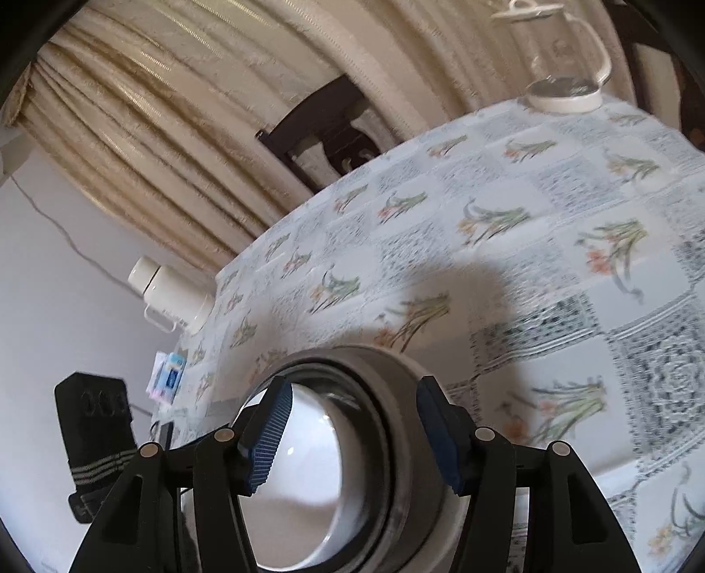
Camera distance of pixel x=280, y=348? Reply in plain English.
Measured from the camera, pixel x=280, y=348 is 34 cm away.

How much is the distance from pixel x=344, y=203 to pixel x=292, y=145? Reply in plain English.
The distance of pixel x=344, y=203 from pixel x=292, y=145 is about 42 cm.

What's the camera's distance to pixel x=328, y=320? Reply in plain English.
The picture puts pixel x=328, y=320 at a depth of 31 cm.

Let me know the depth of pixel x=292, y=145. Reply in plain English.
The distance between the camera and pixel x=292, y=145 comes out to 75 cm.

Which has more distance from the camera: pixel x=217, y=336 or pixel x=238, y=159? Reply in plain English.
Between pixel x=238, y=159 and pixel x=217, y=336, the more distant from the lens is pixel x=238, y=159.

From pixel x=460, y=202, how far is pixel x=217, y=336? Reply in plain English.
The distance from pixel x=460, y=202 to pixel x=217, y=336 is 51 cm.

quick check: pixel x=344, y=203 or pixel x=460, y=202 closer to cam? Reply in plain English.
For pixel x=344, y=203 versus pixel x=460, y=202, closer to the camera is pixel x=460, y=202.

